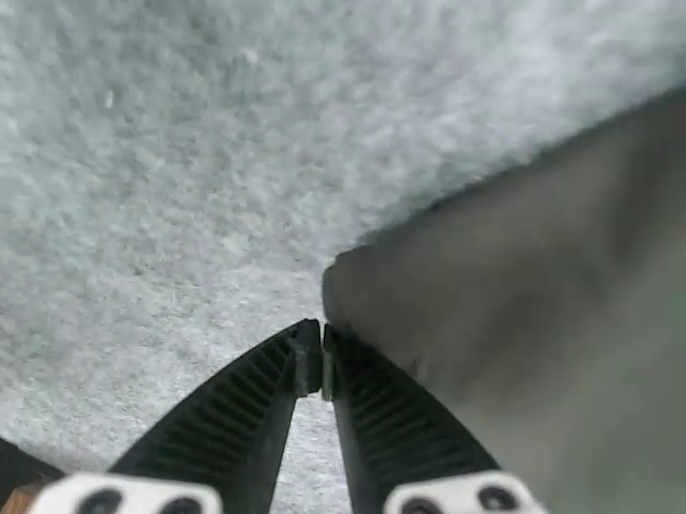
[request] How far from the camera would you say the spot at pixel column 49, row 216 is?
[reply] 130 mm
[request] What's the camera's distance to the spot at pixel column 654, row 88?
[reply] 89 mm
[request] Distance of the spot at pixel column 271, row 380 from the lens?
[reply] 106 mm
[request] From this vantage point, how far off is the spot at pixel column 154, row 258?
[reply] 136 mm
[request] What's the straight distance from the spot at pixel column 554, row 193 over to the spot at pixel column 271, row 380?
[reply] 73 mm
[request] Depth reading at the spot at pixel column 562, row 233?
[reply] 108 mm
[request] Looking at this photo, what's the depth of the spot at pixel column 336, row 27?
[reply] 89 mm
